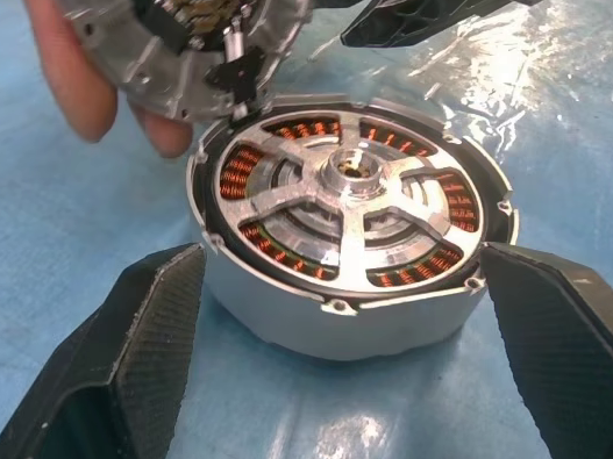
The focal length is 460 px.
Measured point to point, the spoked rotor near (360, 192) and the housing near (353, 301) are 3 cm apart.
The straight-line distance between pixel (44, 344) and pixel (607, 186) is 22 cm.
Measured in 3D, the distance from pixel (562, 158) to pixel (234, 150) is 15 cm.
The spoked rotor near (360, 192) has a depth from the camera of 13 cm.
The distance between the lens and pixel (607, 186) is 20 cm.
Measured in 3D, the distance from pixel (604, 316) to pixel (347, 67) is 21 cm.
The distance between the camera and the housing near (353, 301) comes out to 11 cm.
